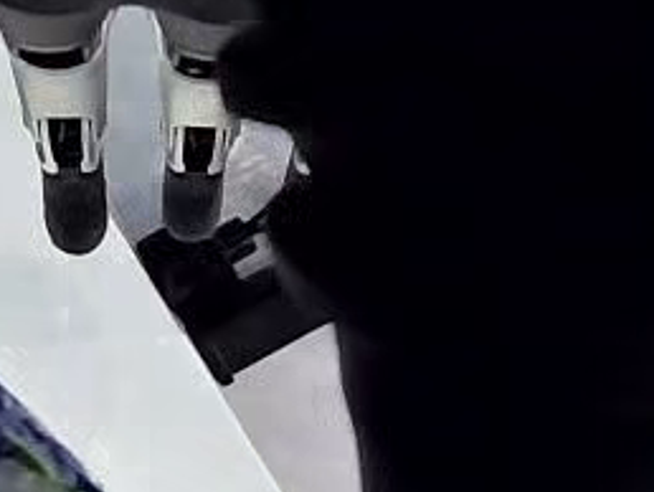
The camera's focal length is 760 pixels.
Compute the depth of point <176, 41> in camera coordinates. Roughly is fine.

0.14 metres.

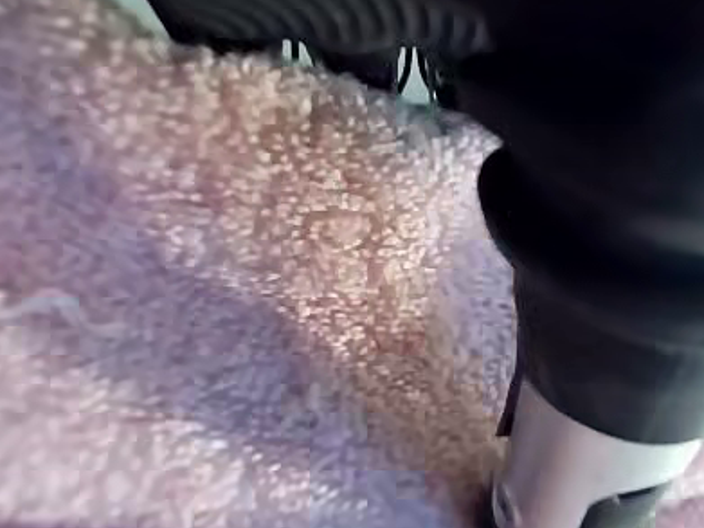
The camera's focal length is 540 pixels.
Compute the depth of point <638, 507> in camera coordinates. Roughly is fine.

0.08 metres.

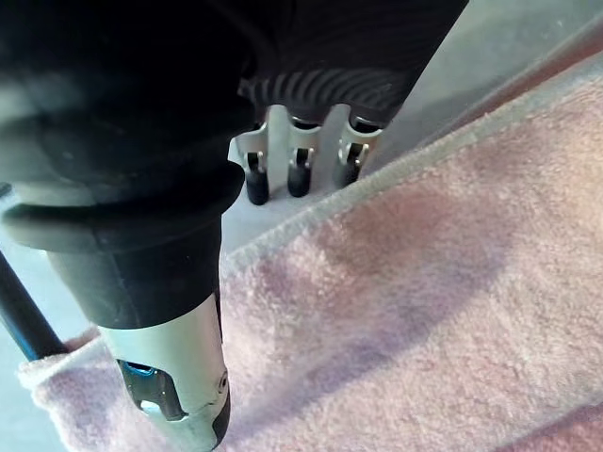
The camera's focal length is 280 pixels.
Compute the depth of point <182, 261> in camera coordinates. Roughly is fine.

0.06 metres.

